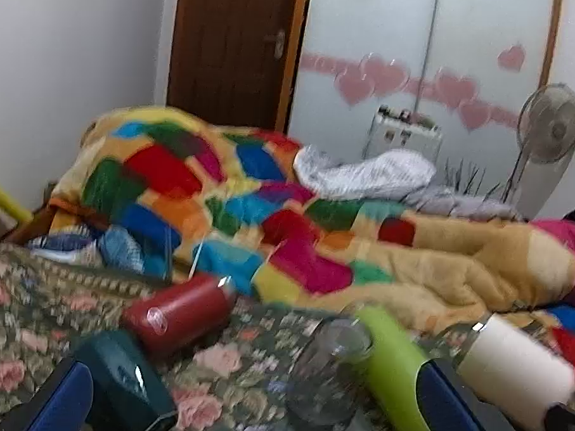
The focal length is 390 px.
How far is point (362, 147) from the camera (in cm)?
217.4
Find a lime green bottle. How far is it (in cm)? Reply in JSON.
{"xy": [394, 376], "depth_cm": 33.3}
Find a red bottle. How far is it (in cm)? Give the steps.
Pixel: (181, 316)
Edges: (168, 287), (193, 342)
Apparent span = √((193 - 168)² + (342 - 287)²) = 60 px
Physical span ≈ 6.2 cm
Distance = focal length × physical span / apparent span = 390 × 6.2 / 60 = 40.3 cm
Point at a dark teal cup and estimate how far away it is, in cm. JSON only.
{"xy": [127, 392], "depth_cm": 27.9}
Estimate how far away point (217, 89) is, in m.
2.736
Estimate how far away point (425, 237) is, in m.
0.817
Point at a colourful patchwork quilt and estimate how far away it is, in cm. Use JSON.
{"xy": [286, 218], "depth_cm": 82.4}
